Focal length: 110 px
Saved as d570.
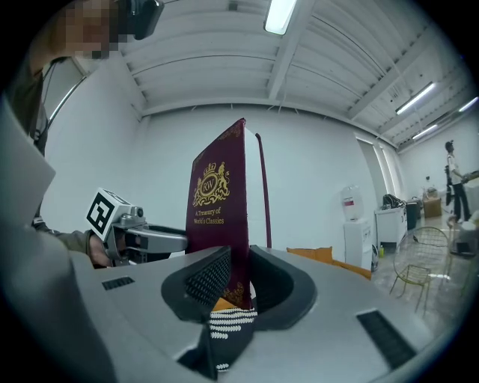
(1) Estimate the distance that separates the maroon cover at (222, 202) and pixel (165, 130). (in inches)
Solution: 72.2 inches
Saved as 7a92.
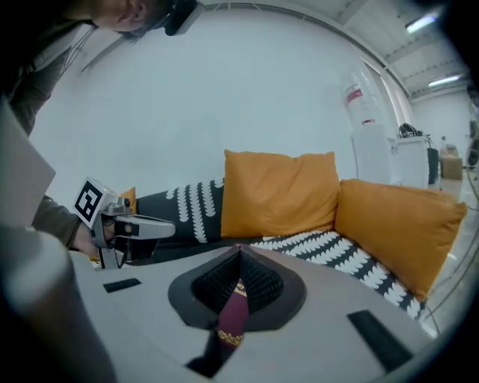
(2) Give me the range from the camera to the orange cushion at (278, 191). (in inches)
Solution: 16.1 inches
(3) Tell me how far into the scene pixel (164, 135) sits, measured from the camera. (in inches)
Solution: 22.8 inches
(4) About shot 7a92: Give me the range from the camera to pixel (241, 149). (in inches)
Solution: 24.0 inches
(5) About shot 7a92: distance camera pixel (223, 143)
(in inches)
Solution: 23.6 inches
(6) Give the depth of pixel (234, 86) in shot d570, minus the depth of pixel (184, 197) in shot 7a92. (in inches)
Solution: 29.3 inches
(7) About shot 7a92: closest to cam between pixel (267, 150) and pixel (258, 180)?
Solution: pixel (258, 180)
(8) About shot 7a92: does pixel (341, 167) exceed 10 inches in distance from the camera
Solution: yes
